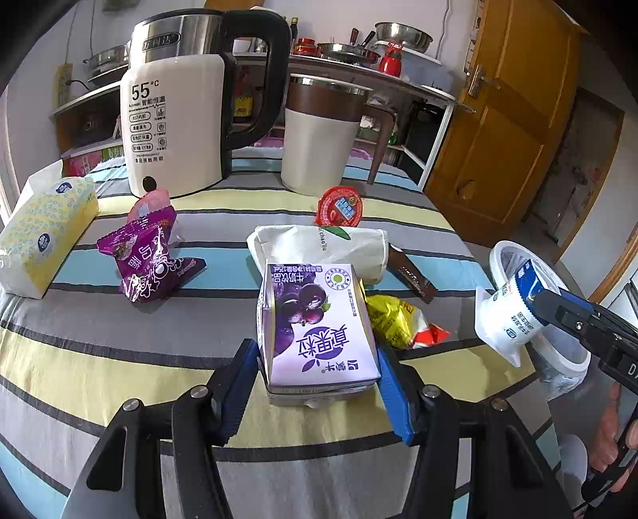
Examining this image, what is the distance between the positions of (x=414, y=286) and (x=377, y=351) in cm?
10.3

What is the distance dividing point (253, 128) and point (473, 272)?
0.965ft

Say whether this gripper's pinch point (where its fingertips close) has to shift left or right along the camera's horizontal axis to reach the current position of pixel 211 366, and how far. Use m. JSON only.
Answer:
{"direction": "left", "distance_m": 0.059}

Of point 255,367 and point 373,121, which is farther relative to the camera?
point 373,121

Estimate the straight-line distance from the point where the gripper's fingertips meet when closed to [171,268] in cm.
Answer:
9.8

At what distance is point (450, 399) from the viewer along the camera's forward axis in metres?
0.069

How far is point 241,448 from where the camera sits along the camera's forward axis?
97 millimetres

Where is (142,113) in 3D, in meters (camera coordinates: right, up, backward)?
(-0.171, 0.163, -0.154)

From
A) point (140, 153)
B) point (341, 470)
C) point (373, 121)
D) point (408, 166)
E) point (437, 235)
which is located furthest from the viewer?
point (408, 166)

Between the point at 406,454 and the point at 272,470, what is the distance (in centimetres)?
7.3

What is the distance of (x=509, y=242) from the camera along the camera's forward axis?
30.7 centimetres

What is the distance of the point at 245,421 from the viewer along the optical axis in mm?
107

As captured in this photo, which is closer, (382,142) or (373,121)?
(382,142)

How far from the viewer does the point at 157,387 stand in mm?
107

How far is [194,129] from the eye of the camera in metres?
0.197

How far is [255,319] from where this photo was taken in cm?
15.2

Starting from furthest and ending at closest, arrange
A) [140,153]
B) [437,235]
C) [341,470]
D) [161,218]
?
[437,235] → [140,153] → [161,218] → [341,470]

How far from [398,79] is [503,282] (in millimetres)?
799

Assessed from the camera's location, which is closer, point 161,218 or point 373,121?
point 161,218

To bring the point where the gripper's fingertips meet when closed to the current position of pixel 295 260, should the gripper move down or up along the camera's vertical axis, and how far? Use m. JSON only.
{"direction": "up", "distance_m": 0.046}

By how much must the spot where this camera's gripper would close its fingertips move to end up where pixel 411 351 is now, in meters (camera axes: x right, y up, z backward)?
(0.065, -0.015, -0.023)

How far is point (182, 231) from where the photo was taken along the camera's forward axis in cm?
19.6

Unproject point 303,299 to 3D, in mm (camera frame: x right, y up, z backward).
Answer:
(-6, -10, -119)

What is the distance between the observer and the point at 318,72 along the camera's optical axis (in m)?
0.888

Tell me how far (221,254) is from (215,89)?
7.07 inches

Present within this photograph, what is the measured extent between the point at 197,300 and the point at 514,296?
22.1 centimetres

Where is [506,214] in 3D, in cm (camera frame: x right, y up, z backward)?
(119.3, 40.4, -115.6)
